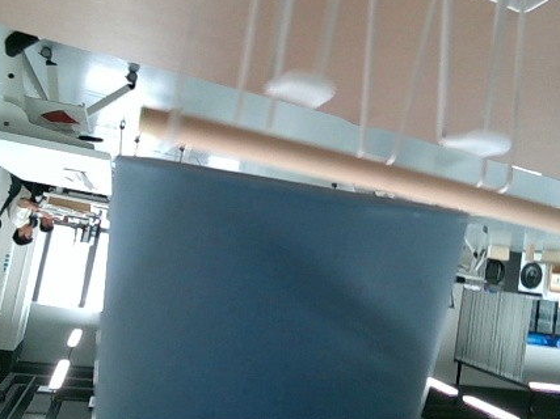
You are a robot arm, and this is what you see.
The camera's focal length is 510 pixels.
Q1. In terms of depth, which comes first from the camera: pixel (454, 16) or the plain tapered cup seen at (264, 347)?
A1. plain tapered cup seen at (264, 347)

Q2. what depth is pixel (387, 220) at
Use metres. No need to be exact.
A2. 0.09

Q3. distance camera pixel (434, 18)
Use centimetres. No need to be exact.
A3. 40

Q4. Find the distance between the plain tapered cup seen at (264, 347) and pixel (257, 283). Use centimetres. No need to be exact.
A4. 1

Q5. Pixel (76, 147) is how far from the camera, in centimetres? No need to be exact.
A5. 162

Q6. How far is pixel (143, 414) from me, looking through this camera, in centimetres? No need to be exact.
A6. 9

